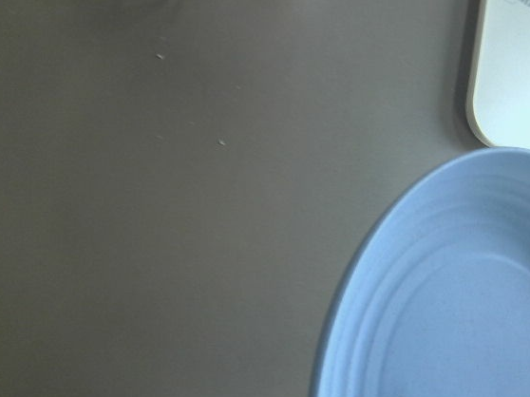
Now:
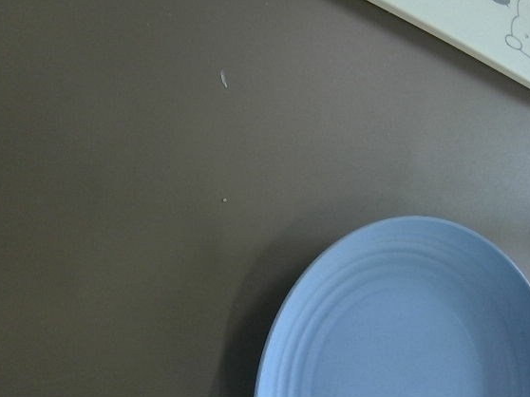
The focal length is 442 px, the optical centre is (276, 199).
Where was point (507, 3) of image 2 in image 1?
out of view
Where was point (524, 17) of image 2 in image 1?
out of view
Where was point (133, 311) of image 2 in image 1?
out of view
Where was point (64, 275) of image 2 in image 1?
out of view
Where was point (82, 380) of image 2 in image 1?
out of view
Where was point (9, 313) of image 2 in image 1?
out of view
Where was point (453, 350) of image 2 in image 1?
out of view
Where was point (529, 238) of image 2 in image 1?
out of view
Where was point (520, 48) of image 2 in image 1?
out of view
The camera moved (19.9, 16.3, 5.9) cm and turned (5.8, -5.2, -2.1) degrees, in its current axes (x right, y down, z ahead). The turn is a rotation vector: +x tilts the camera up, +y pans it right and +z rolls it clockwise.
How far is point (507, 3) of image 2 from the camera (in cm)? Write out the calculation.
Same point in image 1: out of view, so can't triangulate
Estimated depth ≈ 39.1 cm
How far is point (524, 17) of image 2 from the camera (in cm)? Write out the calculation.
Same point in image 1: out of view, so can't triangulate
Estimated depth ≈ 39.6 cm
